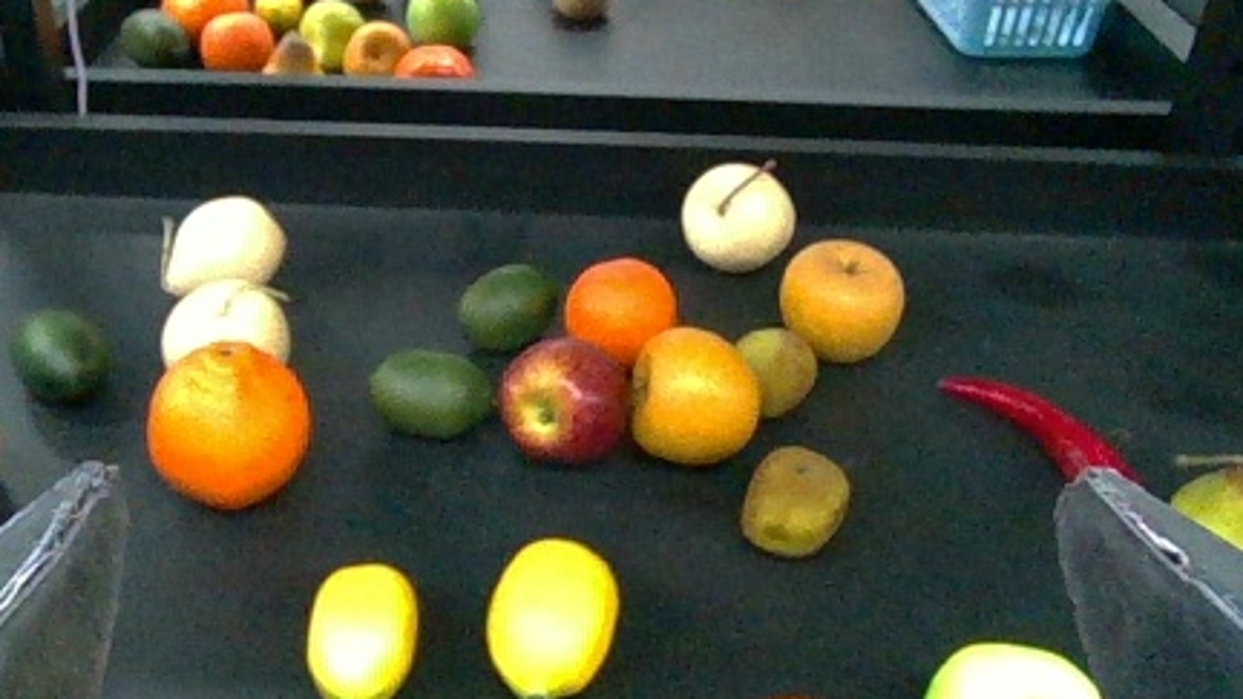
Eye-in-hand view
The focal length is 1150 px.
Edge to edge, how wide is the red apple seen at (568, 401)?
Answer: 8 cm
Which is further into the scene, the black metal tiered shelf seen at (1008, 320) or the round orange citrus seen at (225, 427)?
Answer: The black metal tiered shelf
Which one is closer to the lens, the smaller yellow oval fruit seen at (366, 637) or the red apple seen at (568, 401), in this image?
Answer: The smaller yellow oval fruit
